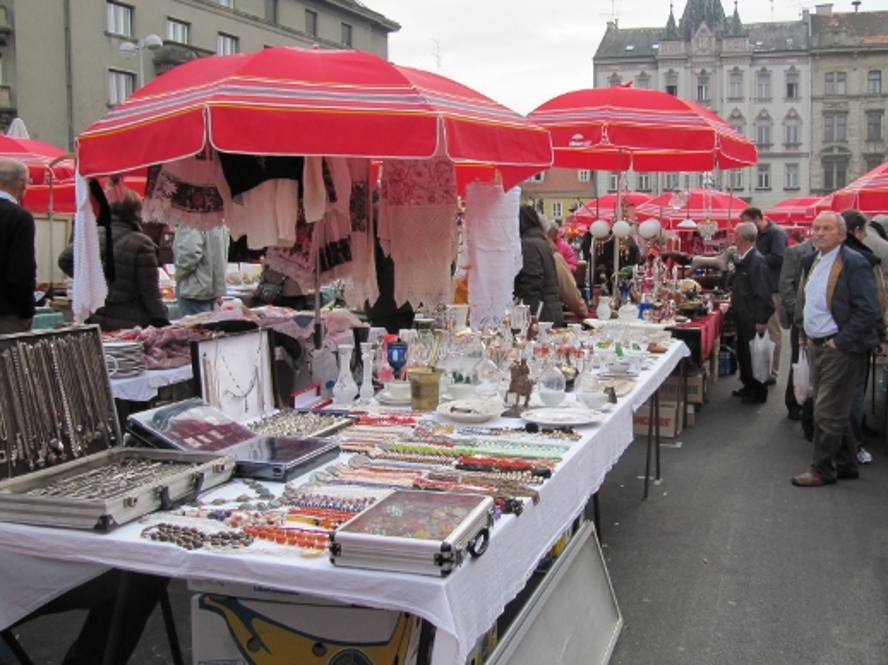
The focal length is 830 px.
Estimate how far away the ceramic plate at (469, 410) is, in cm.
337.7
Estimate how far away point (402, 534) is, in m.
1.954
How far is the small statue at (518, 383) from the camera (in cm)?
359.2
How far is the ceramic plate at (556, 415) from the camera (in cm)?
337.8
